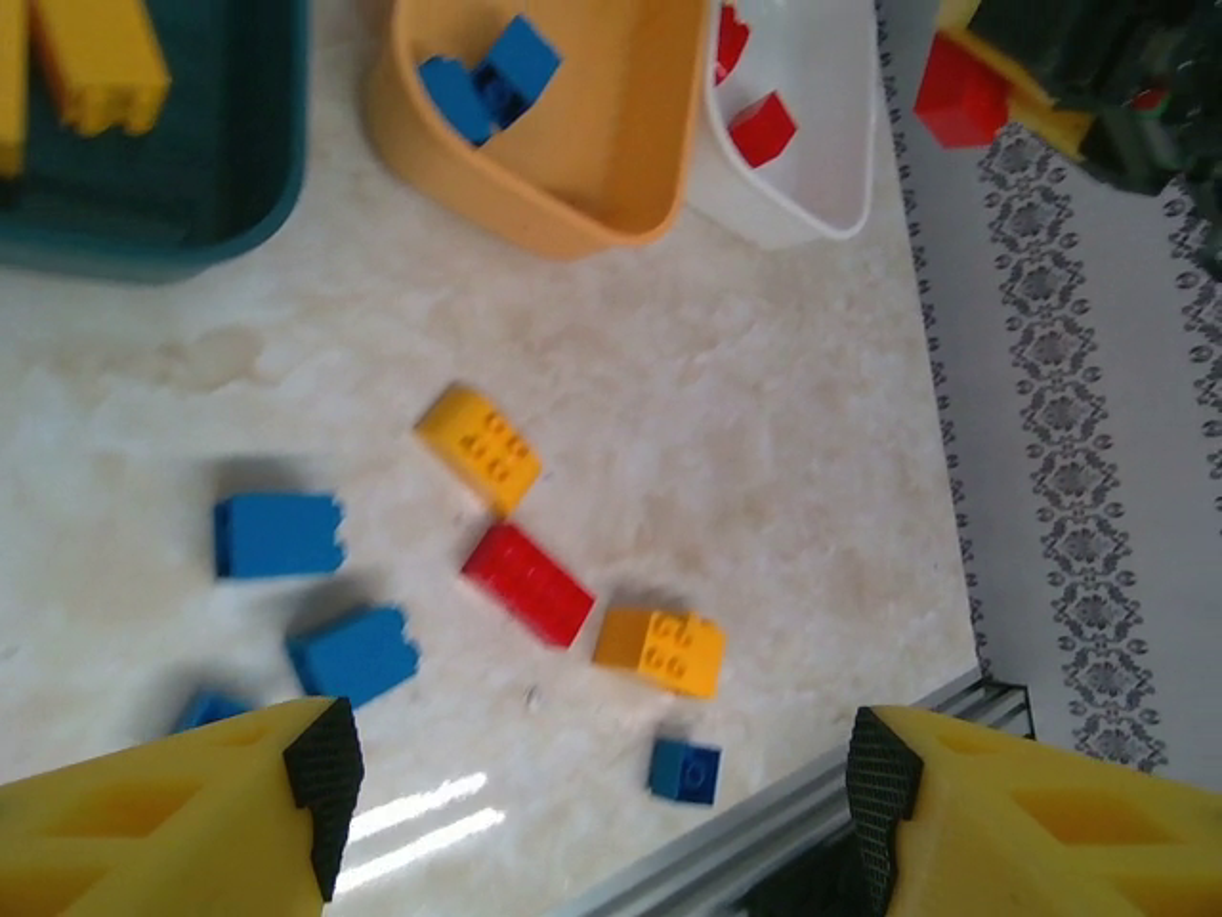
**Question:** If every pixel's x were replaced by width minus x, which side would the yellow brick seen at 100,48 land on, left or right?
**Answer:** right

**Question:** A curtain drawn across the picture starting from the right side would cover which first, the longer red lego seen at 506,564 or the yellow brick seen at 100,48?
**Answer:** the longer red lego

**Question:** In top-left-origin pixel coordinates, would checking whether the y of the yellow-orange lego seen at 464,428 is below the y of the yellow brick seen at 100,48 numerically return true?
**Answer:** no

